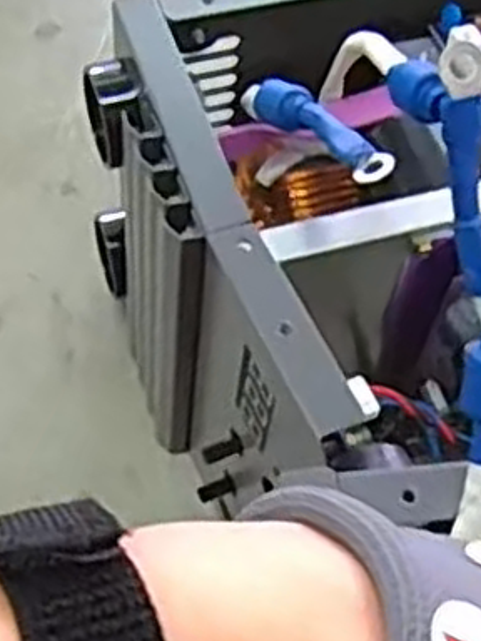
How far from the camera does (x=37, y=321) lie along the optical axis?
1.538 ft

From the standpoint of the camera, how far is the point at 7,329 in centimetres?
46.6

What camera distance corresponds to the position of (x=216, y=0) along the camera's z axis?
1.217 feet

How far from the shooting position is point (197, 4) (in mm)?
369

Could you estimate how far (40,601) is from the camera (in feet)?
0.541

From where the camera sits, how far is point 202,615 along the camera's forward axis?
17.4 centimetres

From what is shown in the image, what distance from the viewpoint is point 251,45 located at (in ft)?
1.341
